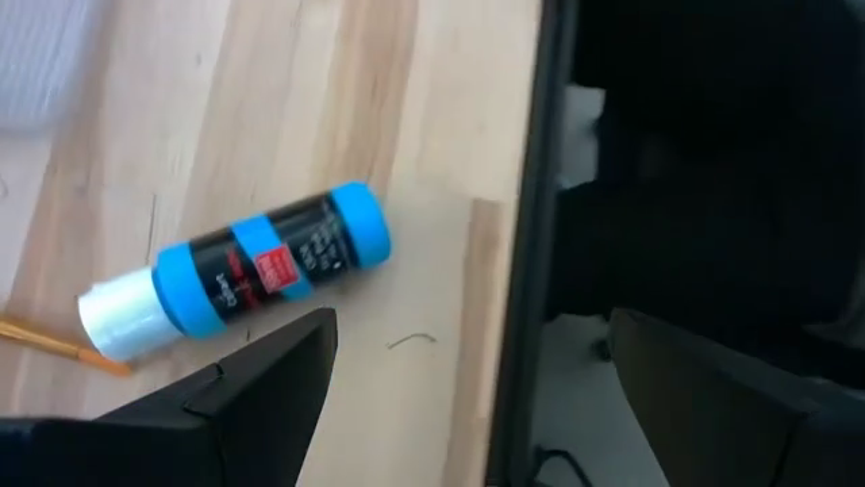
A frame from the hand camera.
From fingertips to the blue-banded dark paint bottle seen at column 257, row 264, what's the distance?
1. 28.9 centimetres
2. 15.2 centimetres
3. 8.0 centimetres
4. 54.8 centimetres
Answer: 3. 8.0 centimetres
